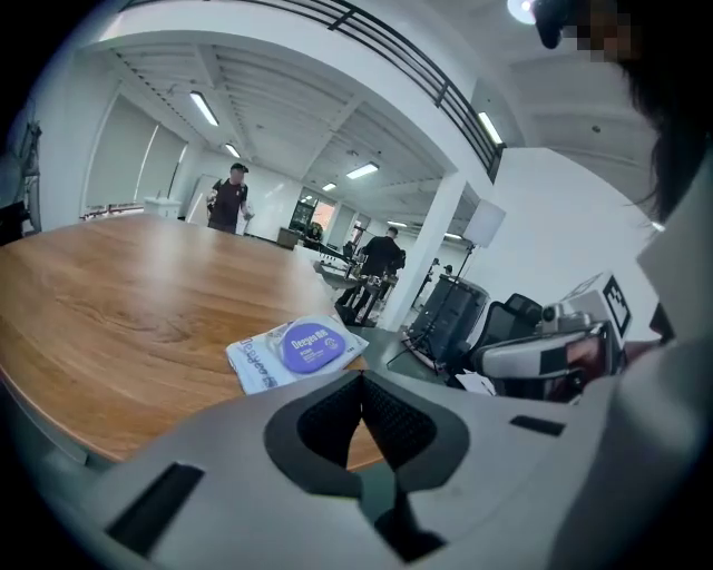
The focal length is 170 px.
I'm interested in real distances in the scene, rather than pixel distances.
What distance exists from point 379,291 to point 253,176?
5.354m

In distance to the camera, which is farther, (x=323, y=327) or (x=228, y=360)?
(x=323, y=327)

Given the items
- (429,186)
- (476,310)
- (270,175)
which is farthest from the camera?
(270,175)

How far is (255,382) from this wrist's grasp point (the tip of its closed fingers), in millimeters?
147

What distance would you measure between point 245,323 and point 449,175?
2703 millimetres

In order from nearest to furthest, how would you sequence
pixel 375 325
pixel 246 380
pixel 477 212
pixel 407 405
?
pixel 407 405, pixel 246 380, pixel 477 212, pixel 375 325

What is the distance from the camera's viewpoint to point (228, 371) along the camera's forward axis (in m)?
0.170

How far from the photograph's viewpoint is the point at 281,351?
21.2 cm

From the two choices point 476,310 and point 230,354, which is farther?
point 476,310

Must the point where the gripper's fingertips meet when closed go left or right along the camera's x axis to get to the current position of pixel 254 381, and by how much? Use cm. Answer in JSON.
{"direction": "left", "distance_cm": 12.7}

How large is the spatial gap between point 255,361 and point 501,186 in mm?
3514

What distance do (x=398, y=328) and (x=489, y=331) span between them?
1371mm

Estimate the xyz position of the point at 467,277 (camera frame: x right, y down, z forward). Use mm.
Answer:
(1666, -122, 2316)

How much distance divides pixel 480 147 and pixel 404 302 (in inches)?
115.18

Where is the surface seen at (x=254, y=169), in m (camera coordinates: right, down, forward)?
(-3.200, -3.584, 4.093)

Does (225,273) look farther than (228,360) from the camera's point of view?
Yes

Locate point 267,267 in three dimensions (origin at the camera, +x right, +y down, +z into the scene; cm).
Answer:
(-33.0, -6.6, 56.9)

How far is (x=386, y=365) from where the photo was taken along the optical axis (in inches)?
60.02

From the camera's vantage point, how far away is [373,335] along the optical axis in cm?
203.5

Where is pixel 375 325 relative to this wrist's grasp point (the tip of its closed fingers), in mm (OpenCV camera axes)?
(245, 525, 2268)

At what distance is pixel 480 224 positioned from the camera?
1.311m

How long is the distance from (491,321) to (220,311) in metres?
1.683

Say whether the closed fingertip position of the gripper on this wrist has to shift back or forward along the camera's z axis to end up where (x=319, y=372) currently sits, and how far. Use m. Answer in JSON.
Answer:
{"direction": "forward", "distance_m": 0.104}

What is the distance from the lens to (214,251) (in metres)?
0.484

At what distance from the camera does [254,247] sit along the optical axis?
29.24 inches

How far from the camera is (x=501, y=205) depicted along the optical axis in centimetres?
200.1

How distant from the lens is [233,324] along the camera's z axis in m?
0.249
